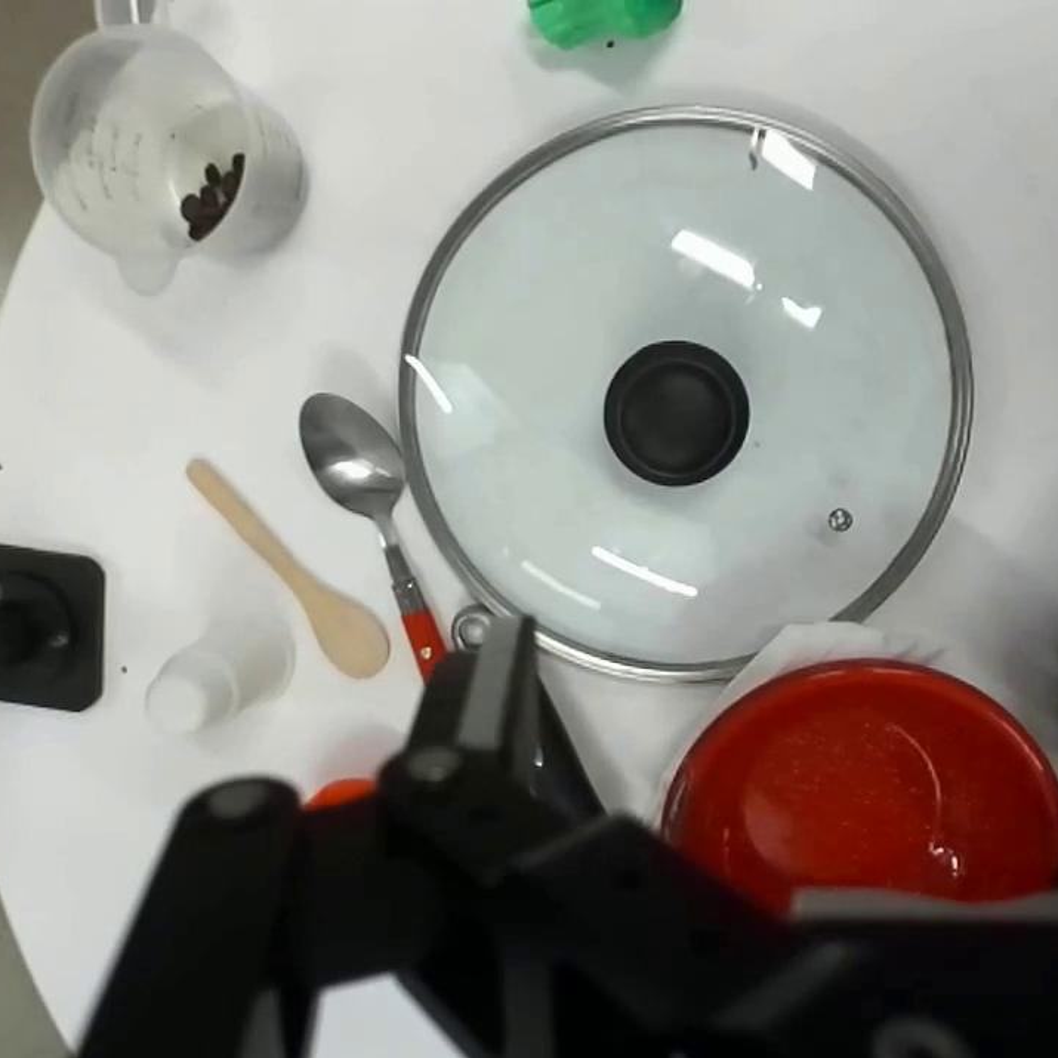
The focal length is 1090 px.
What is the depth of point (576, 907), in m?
0.089
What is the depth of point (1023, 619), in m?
0.482
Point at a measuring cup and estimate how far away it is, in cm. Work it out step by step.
Location: (107, 164)
Edges: (83, 237), (235, 81)
Size in the image = sqrt((235 - 83)^2 + (237 - 81)^2) = 218 px
Real size: about 8.8 cm
Distance from the camera = focal length * real size / size in the image = 1090 * 8.8 / 218 = 44.0 cm
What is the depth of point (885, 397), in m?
0.468
